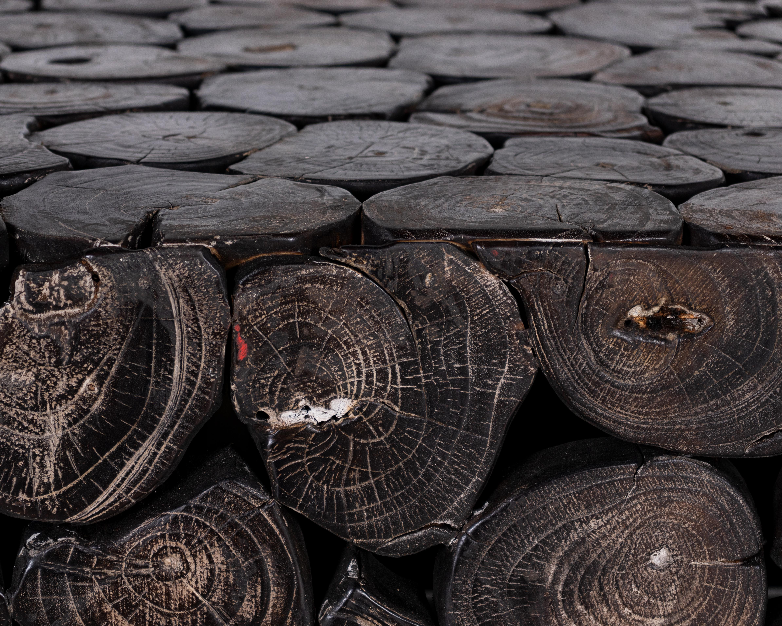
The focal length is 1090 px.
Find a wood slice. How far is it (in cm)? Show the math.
Position in the image: (519, 211)
Edges: (364, 209), (679, 216)
Size in the image = √((679 - 364)² + (216 - 209)²) = 315 px
Physical size ≈ 12.3 cm
Depth = focal length × physical size / size in the image = 1090 × 12.3 / 315 = 42.6 cm
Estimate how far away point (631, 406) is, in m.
0.422
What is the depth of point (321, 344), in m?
0.416
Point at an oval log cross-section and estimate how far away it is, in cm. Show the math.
Position in the image: (378, 386)
Edges: (338, 254), (427, 545)
Size in the image = √((427 - 338)² + (545 - 254)²) = 304 px
Physical size ≈ 11.7 cm
Depth = focal length × physical size / size in the image = 1090 × 11.7 / 304 = 42.0 cm
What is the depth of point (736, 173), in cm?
49.6
